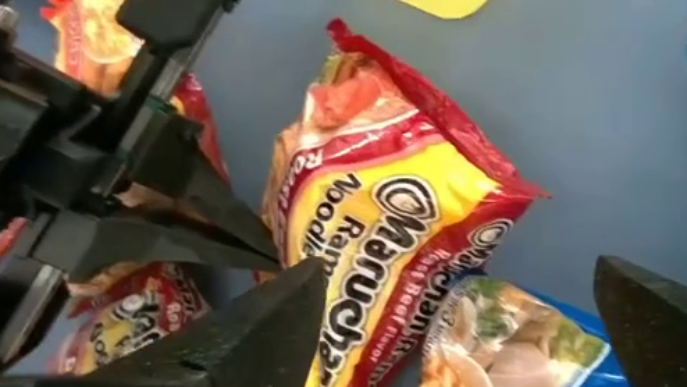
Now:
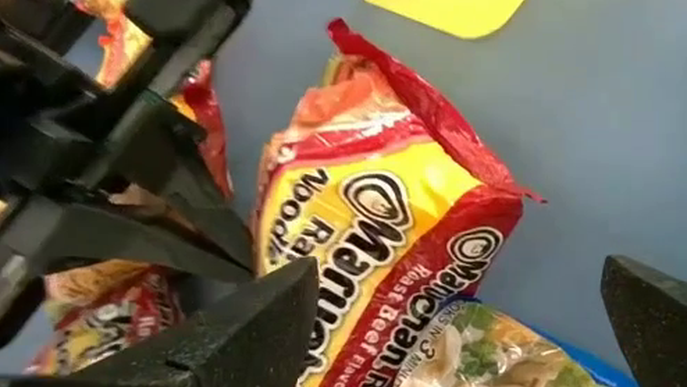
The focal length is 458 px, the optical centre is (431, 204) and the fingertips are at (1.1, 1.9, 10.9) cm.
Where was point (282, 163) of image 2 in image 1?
[310, 168]
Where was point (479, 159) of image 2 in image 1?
[488, 157]
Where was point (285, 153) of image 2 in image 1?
[312, 159]
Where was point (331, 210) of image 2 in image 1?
[362, 209]
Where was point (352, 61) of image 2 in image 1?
[353, 59]
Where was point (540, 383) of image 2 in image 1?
[544, 339]
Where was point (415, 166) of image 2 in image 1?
[436, 170]
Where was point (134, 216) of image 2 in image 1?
[149, 216]
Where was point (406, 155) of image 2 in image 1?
[425, 157]
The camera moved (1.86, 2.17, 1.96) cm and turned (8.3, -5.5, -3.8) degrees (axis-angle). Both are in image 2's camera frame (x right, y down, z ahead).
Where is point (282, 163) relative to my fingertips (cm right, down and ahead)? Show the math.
In image 1: (310, 168)
Lens distortion: small
Corrected for the turn = (310, 168) rotated by (-8.3, 5.5, 3.8) degrees = (357, 228)
Parallax in x = 357 − 282 = 75 px
Pixels from centre = 357 − 431 = -74 px
Depth = (focal length × move right − pixels from centre × move ahead) / parallax = (458 × 1.86 − (-74) × 1.96) / 75 = (851.88 − (-145.04)) / 75 = 996.92 / 75 = 13.3 cm
Right of the camera = (x − centre x) × depth / focal length = (282 − 431) × 13.3 / 458 = -4.3 cm
Down from the camera = (y − centre y) × depth / focal length = (163 − 204) × 13.3 / 458 = -1.2 cm
From the fingertips = (right, down, depth) − fingertips = (-4.3, -1.2, 13.3) − (1.1, 1.9, 10.9) = (-5.4, -3.1, 2.4) cm
Between the fingers? no
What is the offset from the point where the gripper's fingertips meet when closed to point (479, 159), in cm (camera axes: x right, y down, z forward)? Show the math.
In image 1: (488, 157)
Lens distortion: small
Corrected for the turn = (488, 157) rotated by (-8.3, 5.5, 3.8) degrees = (534, 229)
Parallax in y = 229 − 159 = 70 px
Pixels from centre = 229 − 204 = 25 px
Depth = (focal length × move down − pixels from centre × move ahead) / parallax = (458 × 2.17 − 25 × 1.96) / 70 = (993.86 − 49) / 70 = 944.86 / 70 = 13.5 cm
Right of the camera = (x − centre x) × depth / focal length = (479 − 431) × 13.5 / 458 = 1.4 cm
Down from the camera = (y − centre y) × depth / focal length = (159 − 204) × 13.5 / 458 = -1.3 cm
From the fingertips = (right, down, depth) − fingertips = (1.4, -1.3, 13.5) − (1.1, 1.9, 10.9) = (0.3, -3.2, 2.6) cm
Between the fingers? no
